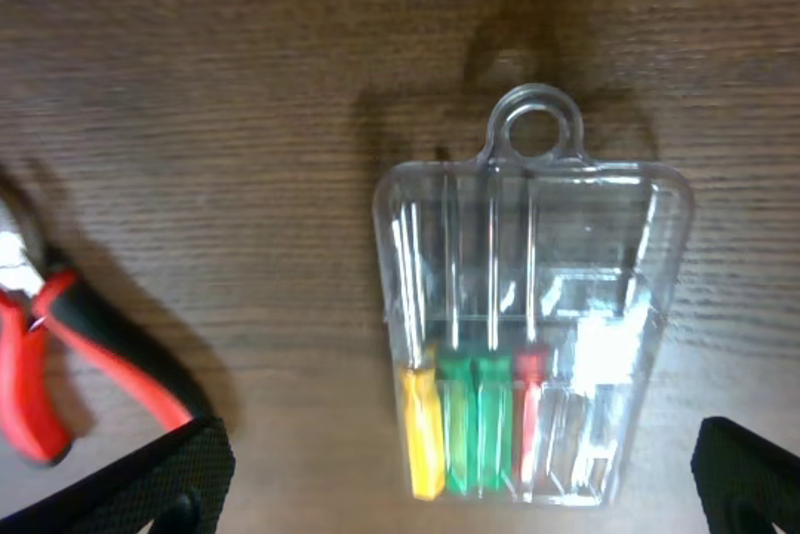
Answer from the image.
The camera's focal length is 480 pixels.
Prompt: if the hand moves 88 mm straight ahead, does it still fall short of the pliers near (76, 313)
Return a boolean.
Response: false

Prompt: The case near (531, 244) — how much sideways and how much up or down to line up? Roughly is fine. Reply in plain English.
Response: Slide 19 mm right and 21 mm up.

Prompt: What distance along the pointing axis separates the jaws from the case near (531, 244)? Roughly is fine. Reply in plain English.
Response: About 51 mm, forward only.

Prompt: The pliers near (76, 313), left or right of the fingertips, and how much? Roughly is fine. Reply in plain English.
Response: Probably 112 mm left.

